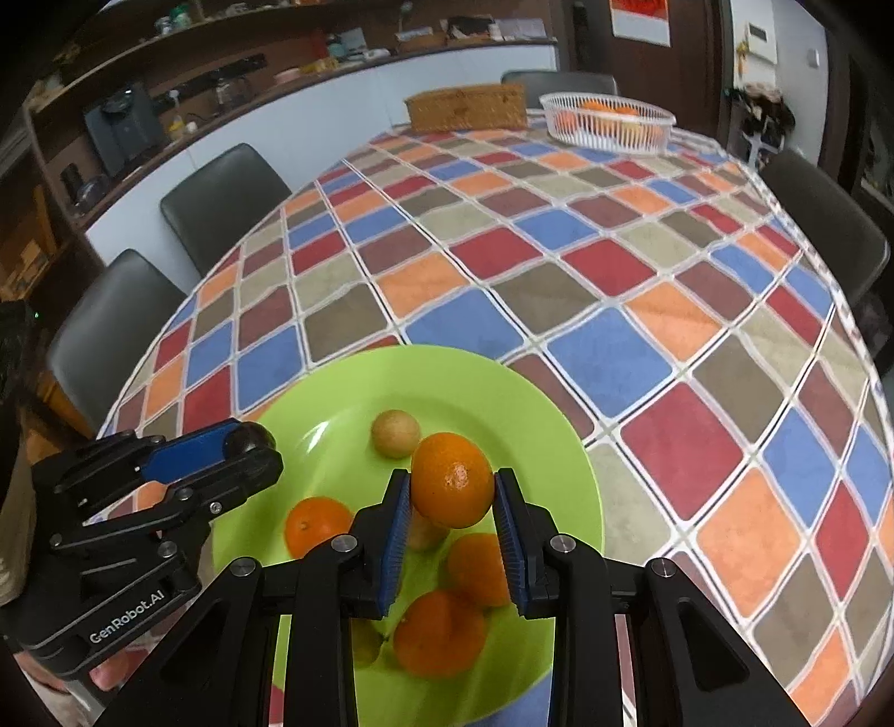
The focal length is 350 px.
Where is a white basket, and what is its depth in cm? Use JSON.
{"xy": [607, 121], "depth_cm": 40.8}
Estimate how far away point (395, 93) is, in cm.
126.5
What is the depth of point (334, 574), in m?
0.063
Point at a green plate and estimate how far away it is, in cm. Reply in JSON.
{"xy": [503, 403], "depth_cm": 18.6}
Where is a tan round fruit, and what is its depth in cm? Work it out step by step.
Pixel: (395, 434)
Opposite edges: (370, 434), (421, 434)
Span in the image = 421 − 370 = 51 px
Real span ≈ 2.7 cm
Distance from the camera = focal length × real span ÷ span in the image = 350 × 2.7 ÷ 51 = 18.5 cm
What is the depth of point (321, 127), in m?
1.017
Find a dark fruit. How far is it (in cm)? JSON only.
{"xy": [255, 437], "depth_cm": 13.6}
